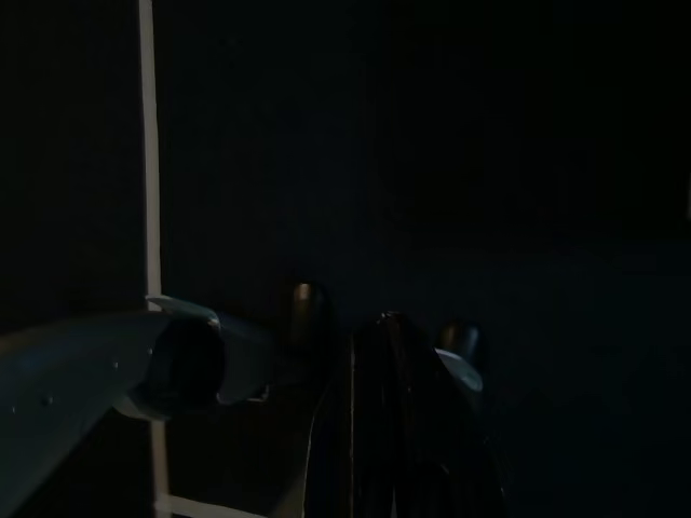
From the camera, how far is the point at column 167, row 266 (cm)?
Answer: 79.8 cm
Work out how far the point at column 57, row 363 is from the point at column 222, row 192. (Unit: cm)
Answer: 55.1 cm
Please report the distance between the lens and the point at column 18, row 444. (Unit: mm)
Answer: 217 mm
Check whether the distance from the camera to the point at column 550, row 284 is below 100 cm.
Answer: yes
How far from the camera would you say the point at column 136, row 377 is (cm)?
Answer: 30.3 cm
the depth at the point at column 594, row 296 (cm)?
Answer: 59.7 cm
